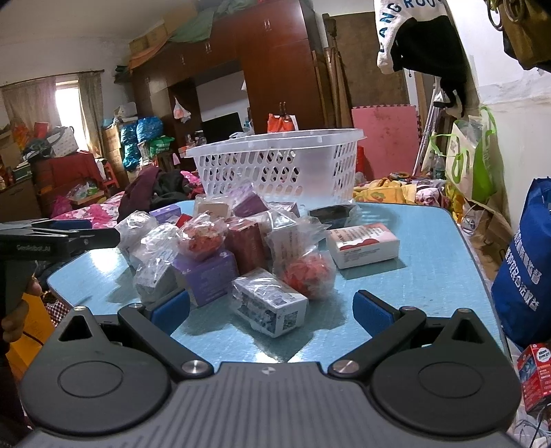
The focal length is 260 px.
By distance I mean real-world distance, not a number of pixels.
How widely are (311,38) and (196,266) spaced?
270.9 cm

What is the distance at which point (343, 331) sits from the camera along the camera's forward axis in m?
0.182

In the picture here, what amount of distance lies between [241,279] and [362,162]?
8.650 ft

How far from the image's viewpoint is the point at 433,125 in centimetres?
144.5

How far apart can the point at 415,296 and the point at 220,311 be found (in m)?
0.177

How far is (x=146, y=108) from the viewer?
3101 millimetres

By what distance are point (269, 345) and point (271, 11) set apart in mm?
2910

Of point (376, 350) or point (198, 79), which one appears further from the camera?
point (198, 79)

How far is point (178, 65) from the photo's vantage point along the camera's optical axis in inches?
102.51

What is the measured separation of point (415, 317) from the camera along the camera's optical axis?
77 mm

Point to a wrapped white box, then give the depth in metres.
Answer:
[269,306], 0.180 metres

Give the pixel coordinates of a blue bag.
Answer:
(527, 261)

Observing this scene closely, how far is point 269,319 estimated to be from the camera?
0.180 meters

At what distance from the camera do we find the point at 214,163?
1.324 ft

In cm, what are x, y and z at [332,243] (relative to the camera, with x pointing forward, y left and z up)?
(27.1, -6.3, -1.3)

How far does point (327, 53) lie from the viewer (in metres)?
2.287

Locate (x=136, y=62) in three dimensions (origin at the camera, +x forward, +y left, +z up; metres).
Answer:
(2.769, 2.002, 2.467)

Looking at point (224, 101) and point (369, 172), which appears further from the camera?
point (224, 101)
